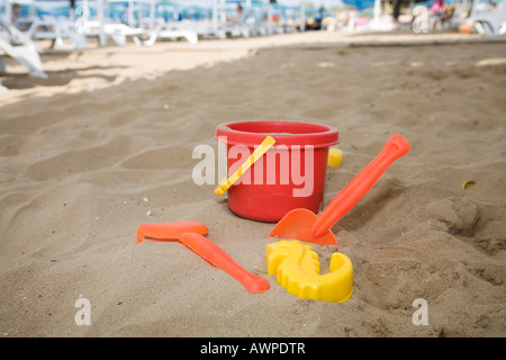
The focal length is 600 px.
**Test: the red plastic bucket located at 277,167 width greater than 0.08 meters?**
Yes.

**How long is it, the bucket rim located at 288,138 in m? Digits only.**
0.161

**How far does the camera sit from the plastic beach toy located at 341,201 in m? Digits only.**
0.769

